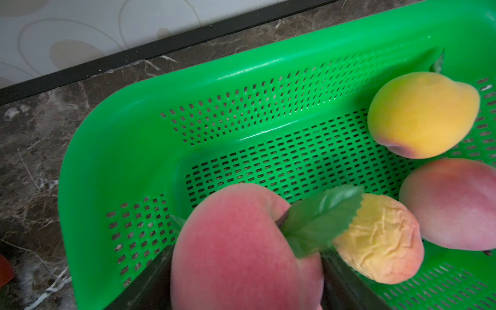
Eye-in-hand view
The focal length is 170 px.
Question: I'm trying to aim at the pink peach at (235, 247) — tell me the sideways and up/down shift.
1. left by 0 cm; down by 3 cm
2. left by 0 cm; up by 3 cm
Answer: 2

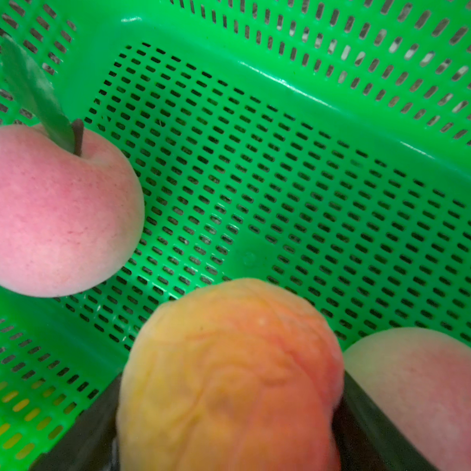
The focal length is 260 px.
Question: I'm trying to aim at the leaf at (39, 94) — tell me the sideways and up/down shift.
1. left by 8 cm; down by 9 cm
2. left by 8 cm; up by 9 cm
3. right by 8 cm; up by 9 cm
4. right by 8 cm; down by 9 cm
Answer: 2

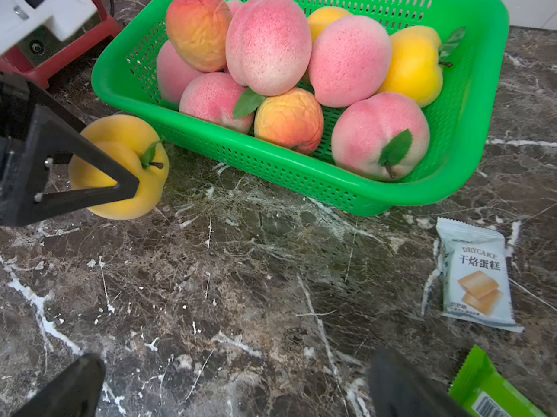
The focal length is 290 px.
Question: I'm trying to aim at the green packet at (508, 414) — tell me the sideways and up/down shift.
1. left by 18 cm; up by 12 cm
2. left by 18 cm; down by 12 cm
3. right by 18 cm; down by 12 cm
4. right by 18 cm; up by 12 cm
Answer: 3

